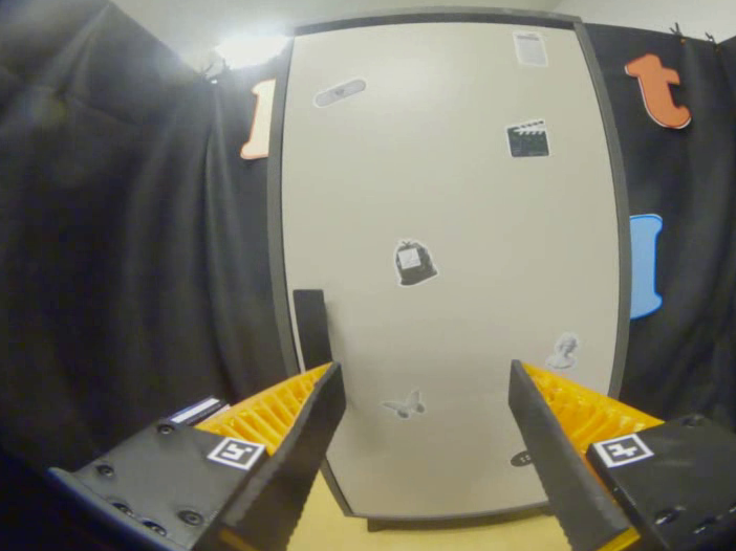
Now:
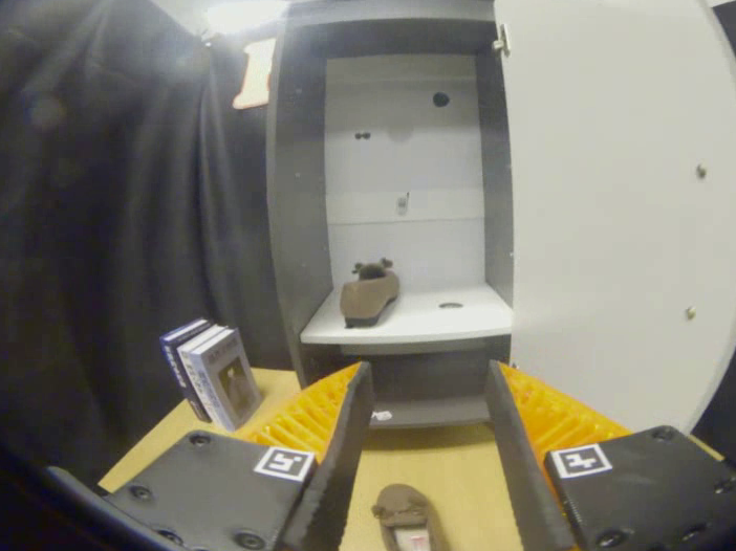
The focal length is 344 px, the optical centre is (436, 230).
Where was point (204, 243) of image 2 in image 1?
[219, 299]
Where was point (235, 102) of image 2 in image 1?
[243, 152]
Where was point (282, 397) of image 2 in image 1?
hidden
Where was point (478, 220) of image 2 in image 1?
hidden
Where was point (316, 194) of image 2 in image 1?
hidden
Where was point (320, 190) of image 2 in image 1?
hidden
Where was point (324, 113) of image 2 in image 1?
hidden
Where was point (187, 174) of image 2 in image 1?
[198, 225]
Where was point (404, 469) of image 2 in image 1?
[441, 546]
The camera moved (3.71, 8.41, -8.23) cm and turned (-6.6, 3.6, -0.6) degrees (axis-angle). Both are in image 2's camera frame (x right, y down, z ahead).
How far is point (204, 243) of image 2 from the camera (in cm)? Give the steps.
In image 1: (219, 299)
Lens distortion: too large to triangulate
Estimated depth ≈ 91.5 cm
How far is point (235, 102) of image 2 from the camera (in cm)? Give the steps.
In image 1: (243, 152)
Lens distortion: too large to triangulate
Estimated depth ≈ 92.8 cm
